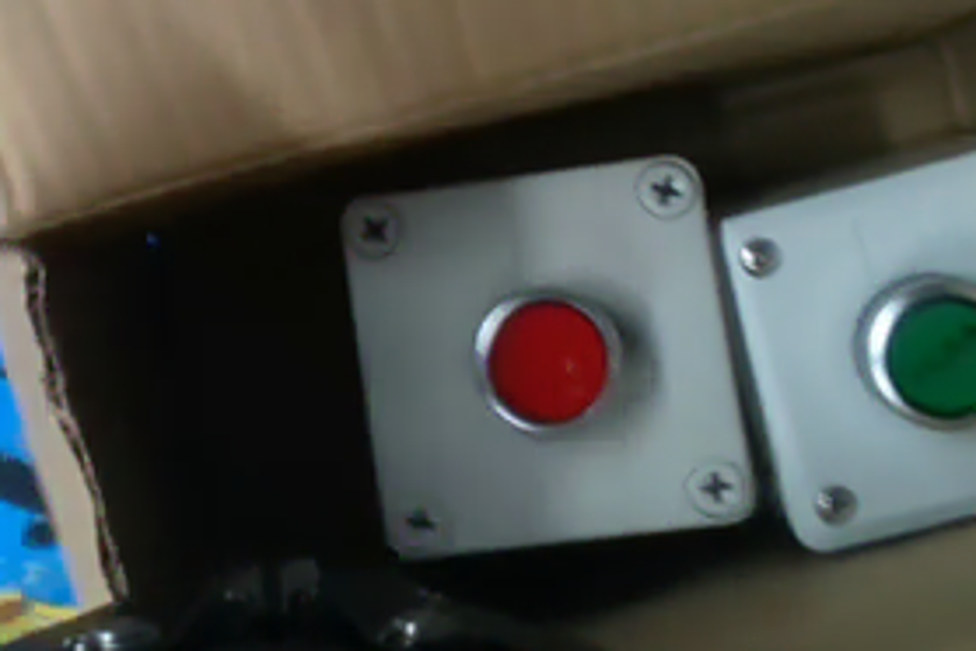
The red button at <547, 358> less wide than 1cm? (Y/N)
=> N
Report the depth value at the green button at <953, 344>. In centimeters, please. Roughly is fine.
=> Depth: 31cm.
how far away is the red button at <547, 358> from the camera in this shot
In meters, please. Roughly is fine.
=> Estimated at 0.31m.
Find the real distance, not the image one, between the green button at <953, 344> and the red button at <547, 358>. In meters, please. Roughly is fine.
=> Around 0.08m.
